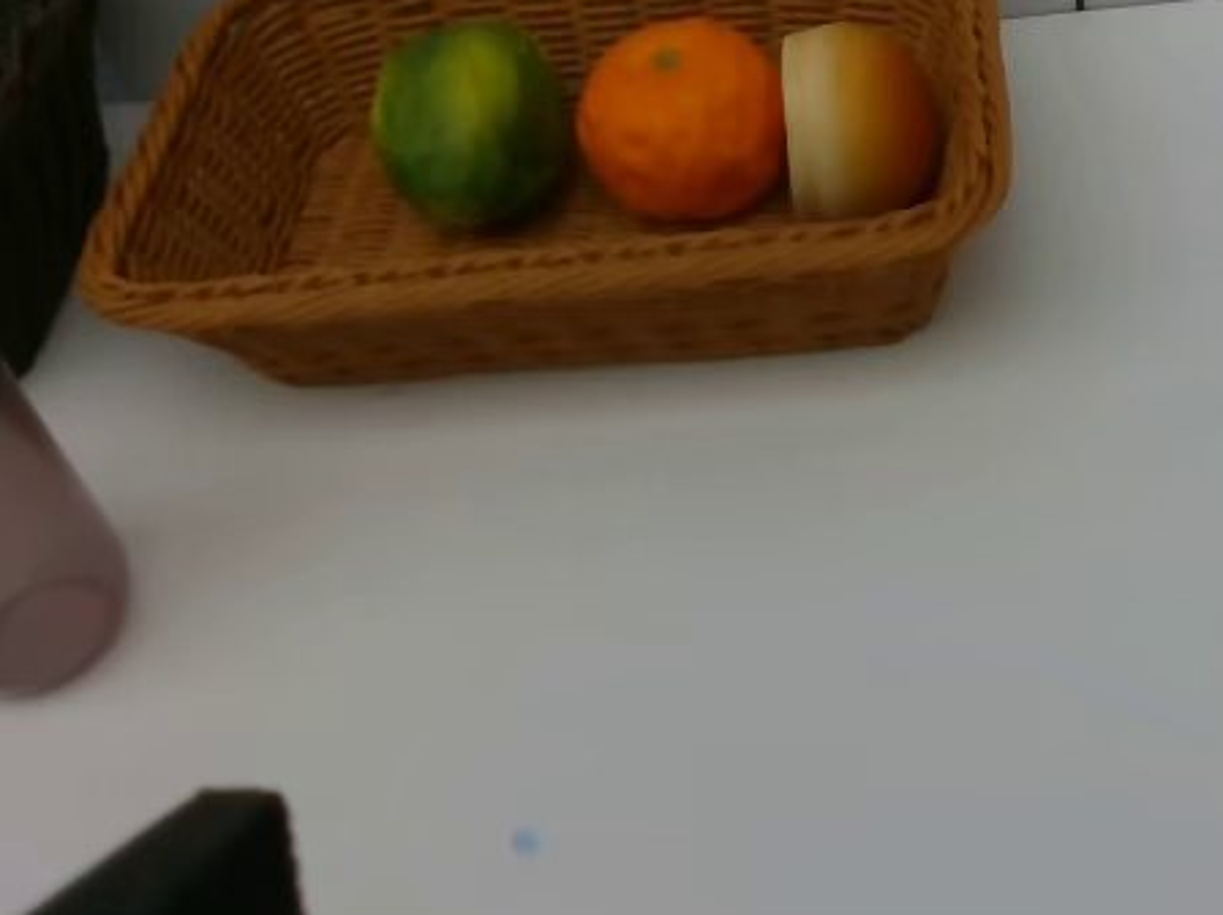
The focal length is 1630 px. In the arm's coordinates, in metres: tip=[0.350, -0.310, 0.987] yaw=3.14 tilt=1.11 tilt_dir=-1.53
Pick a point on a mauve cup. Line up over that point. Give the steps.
Mauve cup: at (58, 551)
Spot straight below the gripper: below the image
Gap right in the image: about -0.223 m
Gap up in the image: about 0.199 m
Image right, in the arm's axes = (cos(yaw), sin(yaw)) = (cos(3.14), sin(3.14)) = (-1.000, 0.002)
Image up, in the arm's axes = (-sin(yaw), cos(yaw)) = (-0.002, -1.000)
Move = gap right * image right + gap up * image up = -0.223 * (-1.000, 0.002) + 0.199 * (-0.002, -1.000) = (0.223, -0.199) m
New position = tip + move = (0.350, -0.310) + (0.223, -0.199) = (0.573, -0.509) m
Distance to move = sqrt(0.223^2 + (-0.199)^2) = 0.299 m
Lined up to begin with (within 0.02 m)? 0.299 >= 0.02, so no
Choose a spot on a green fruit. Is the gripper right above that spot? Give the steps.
Green fruit: at (469, 129)
Spot straight below the gripper: below the image
Gap right in the image: about -0.138 m
Gap up in the image: about 0.342 m
Image right, in the arm's axes = (cos(yaw), sin(yaw)) = (cos(3.14), sin(3.14)) = (-1.000, 0.002)
Image up, in the arm's axes = (-sin(yaw), cos(yaw)) = (-0.002, -1.000)
Move = gap right * image right + gap up * image up = -0.138 * (-1.000, 0.002) + 0.342 * (-0.002, -1.000) = (0.137, -0.342) m
New position = tip + move = (0.350, -0.310) + (0.137, -0.342) = (0.487, -0.652) m
Distance to move = sqrt(0.137^2 + (-0.342)^2) = 0.368 m
Lined up (within 0.02 m)? 0.368 >= 0.02, so no
